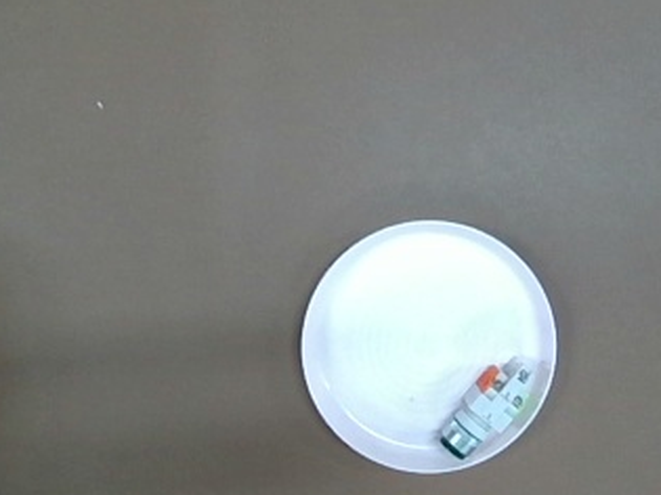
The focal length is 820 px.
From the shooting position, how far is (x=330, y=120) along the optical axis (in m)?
0.60

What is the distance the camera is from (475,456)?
58.3cm

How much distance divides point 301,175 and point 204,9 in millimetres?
138

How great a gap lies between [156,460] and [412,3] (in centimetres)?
38.8

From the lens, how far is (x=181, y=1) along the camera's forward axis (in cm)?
60.4

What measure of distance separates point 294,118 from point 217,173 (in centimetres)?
6.9

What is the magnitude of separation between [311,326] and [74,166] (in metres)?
0.21

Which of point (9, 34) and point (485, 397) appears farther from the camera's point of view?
point (9, 34)

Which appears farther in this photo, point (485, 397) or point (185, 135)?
point (185, 135)

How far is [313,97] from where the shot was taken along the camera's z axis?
1.968 ft

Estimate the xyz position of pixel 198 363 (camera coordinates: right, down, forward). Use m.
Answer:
(-0.098, 0.087, 0.610)

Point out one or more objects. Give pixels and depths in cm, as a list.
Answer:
- white plate (387, 336): 59.9 cm

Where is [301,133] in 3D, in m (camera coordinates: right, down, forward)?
(-0.021, -0.083, 0.601)

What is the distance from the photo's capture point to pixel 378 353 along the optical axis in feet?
1.97

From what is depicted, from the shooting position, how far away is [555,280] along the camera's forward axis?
0.59 meters

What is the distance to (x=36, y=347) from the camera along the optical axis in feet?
2.03

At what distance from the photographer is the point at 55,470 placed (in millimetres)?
619
